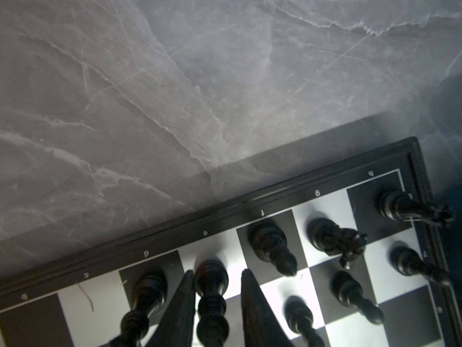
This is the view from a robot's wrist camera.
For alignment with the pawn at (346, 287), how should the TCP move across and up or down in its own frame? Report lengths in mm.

The in-plane displacement from the gripper axis to the pawn at (346, 287) amounts to 75 mm to the right and 21 mm down.

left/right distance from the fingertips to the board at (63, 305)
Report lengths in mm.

The left/right displacement of the board at (63, 305) relative to the tool tip is 88 mm to the left.

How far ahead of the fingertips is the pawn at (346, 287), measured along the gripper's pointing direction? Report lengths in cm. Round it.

The fingertips would draw even with the pawn at (346, 287) after a forward move of 1 cm.

